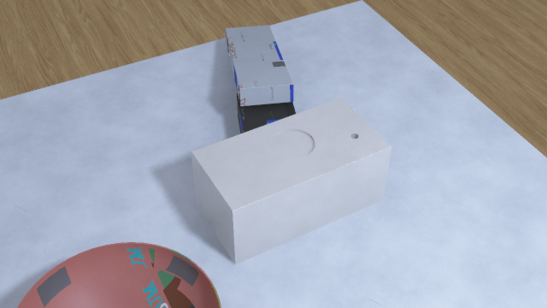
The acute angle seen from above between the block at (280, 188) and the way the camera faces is 60 degrees.
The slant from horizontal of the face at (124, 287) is 41 degrees.
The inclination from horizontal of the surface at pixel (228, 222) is 90 degrees.
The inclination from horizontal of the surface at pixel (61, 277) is 65 degrees.
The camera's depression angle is 43 degrees.
